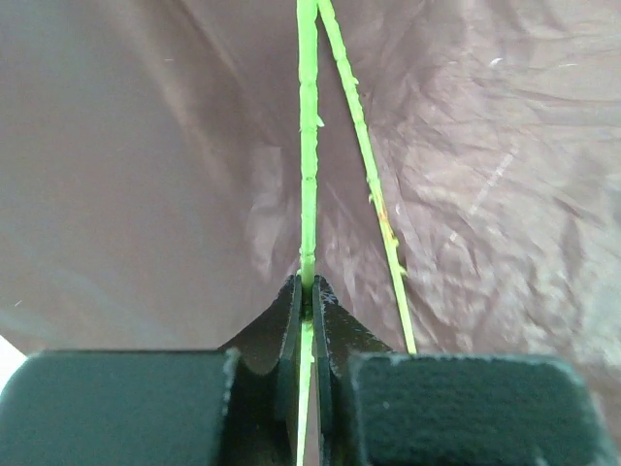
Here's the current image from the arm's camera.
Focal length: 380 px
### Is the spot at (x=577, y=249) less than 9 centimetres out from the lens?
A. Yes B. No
B

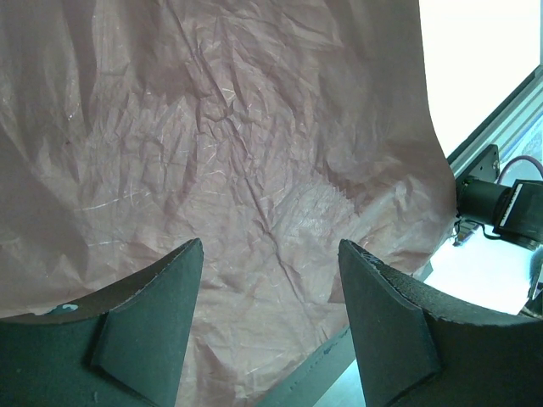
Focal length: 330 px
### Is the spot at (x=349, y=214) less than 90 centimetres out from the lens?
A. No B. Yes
B

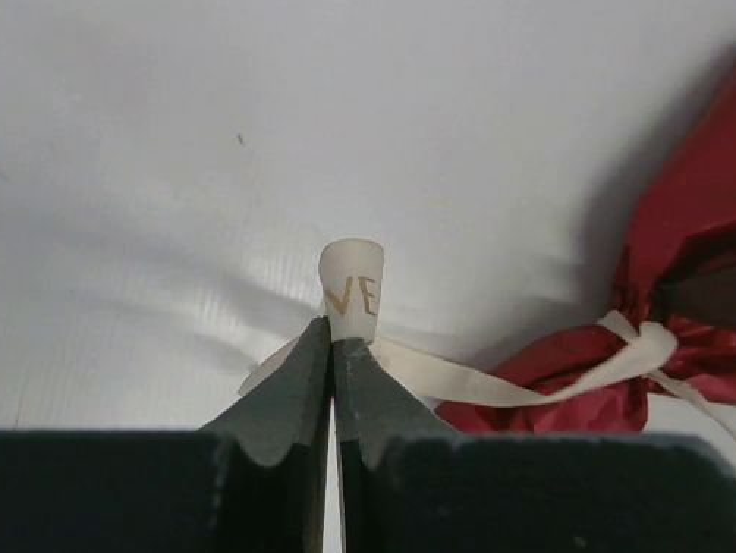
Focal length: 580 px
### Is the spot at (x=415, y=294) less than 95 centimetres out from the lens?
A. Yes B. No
A

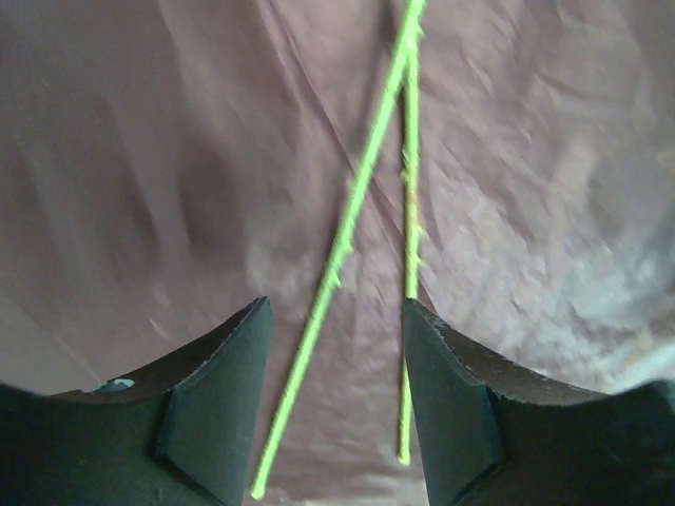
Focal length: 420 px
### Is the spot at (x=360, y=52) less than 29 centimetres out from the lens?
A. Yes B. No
A

